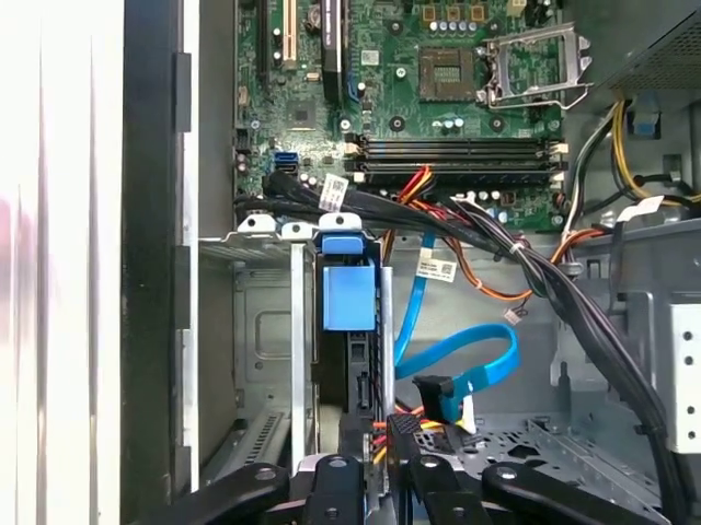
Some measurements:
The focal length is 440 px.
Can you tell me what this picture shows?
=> It shows the inside of an open computer case with a green motherboard, bundles of cables and a blue flat cable, with black gripper parts at the bottom edge.
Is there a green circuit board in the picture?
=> Yes, there is.
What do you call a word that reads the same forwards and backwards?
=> A palindrome.
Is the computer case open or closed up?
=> It's open.
Camera distance of the point @ (349, 299), in mm? Roughly is fine. Tell me briefly.
=> Approximately 178mm.
